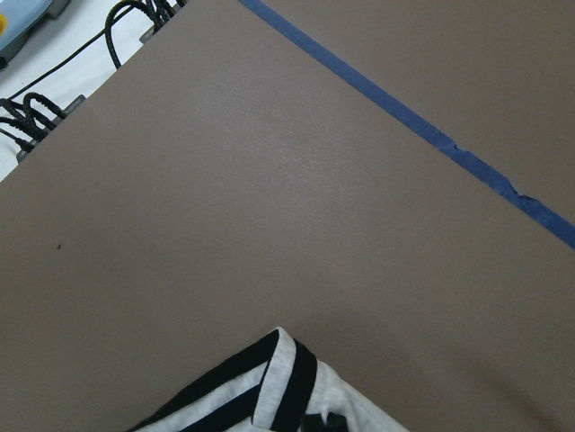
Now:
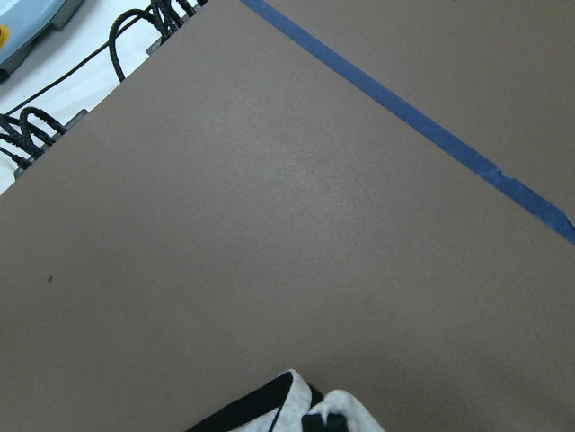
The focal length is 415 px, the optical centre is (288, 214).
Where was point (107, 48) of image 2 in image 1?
[103, 35]
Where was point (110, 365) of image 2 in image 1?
[115, 320]
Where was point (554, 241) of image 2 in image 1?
[500, 204]
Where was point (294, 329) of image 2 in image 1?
[276, 284]
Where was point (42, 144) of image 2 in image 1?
[44, 127]
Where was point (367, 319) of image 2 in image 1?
[339, 273]
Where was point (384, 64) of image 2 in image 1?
[357, 50]
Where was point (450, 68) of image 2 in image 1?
[415, 54]
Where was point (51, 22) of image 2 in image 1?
[47, 11]
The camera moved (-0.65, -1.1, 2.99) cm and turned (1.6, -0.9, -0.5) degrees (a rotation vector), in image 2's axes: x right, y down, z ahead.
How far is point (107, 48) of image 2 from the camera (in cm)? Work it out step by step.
Match in image 1: (103, 35)
Lens distortion: small
Corrected for the turn = (103, 35) rotated by (-1.6, 0.9, 0.5) degrees = (114, 48)
Parallax in x = 114 − 107 = 7 px, too small to triangulate
Depth by eye ≈ 44.3 cm
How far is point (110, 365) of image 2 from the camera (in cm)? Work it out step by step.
Match in image 1: (115, 320)
Lens distortion: small
Corrected for the turn = (115, 320) rotated by (-1.6, 0.9, 0.5) degrees = (120, 330)
Parallax in y = 330 − 365 = -35 px
Pixels from centre = 330 − 214 = 116 px
Depth = (focal length × move down − pixels from centre × move ahead) / parallax = (415 × (-1.1) − 116 × 2.99) / (-35) = (-456.5 − 346.84) / (-35) = -803.34 / (-35) = 23.0 cm
